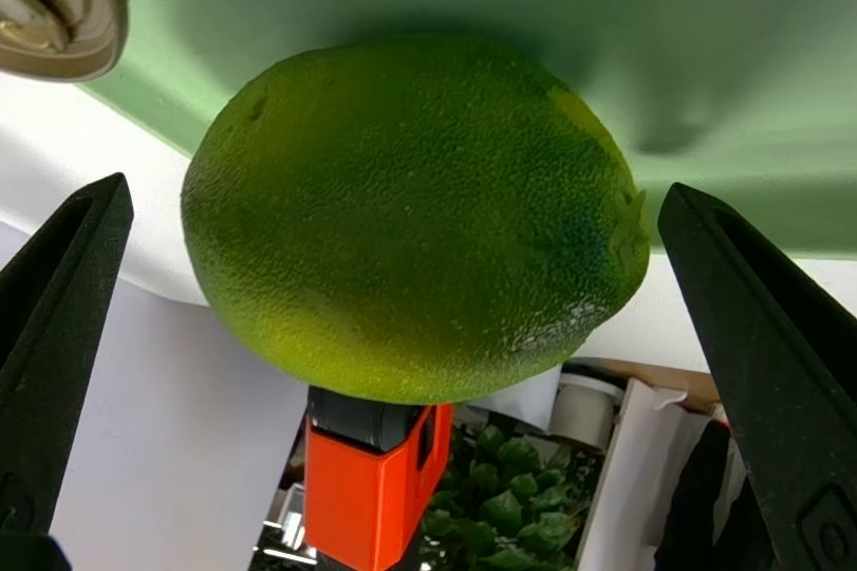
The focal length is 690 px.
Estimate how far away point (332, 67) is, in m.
0.102
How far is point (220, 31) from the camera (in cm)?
14.8
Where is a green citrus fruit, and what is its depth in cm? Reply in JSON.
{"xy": [414, 213], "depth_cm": 9.3}
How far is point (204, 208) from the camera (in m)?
0.106
